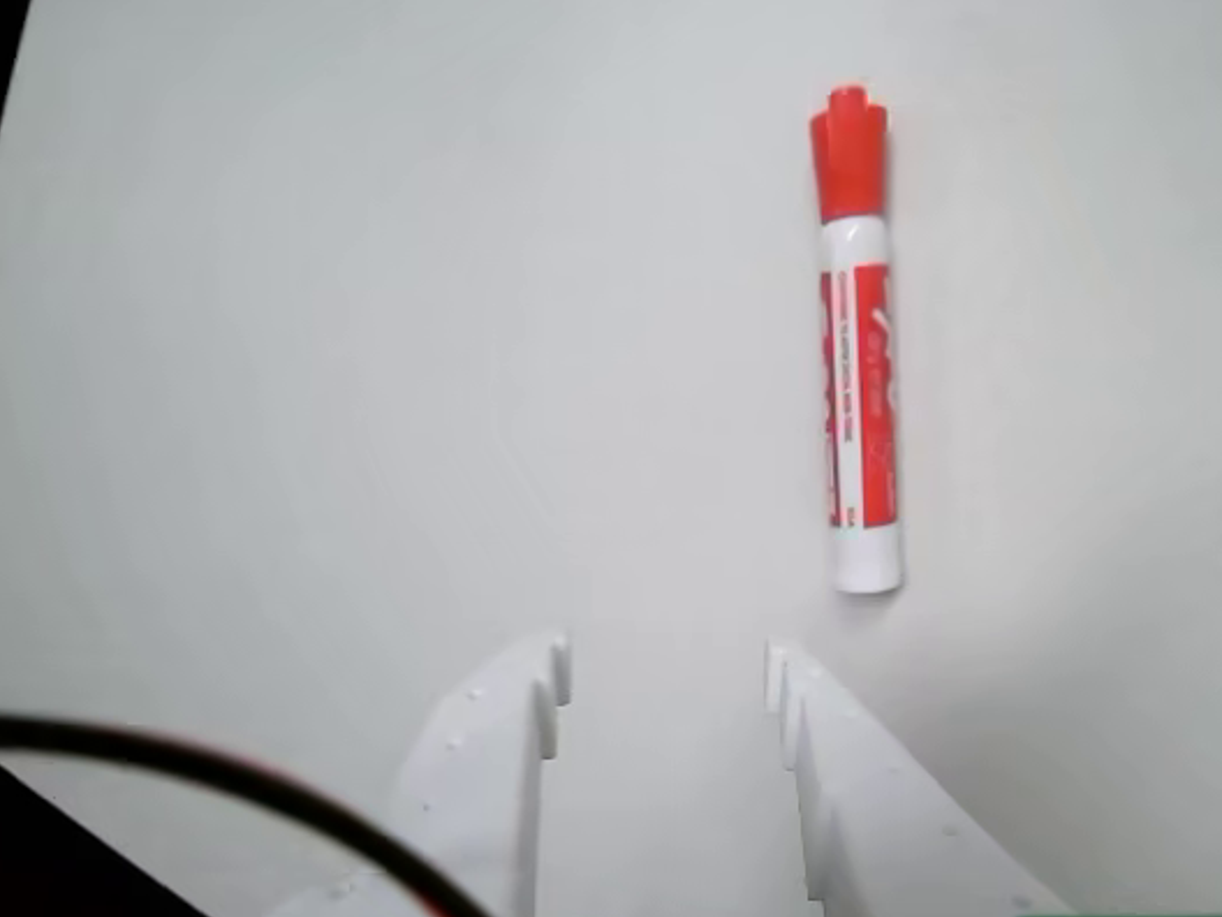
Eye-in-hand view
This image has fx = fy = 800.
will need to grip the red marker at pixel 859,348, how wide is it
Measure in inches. 0.6
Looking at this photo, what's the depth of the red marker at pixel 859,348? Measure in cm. 18.9
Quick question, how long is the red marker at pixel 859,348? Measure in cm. 11.7
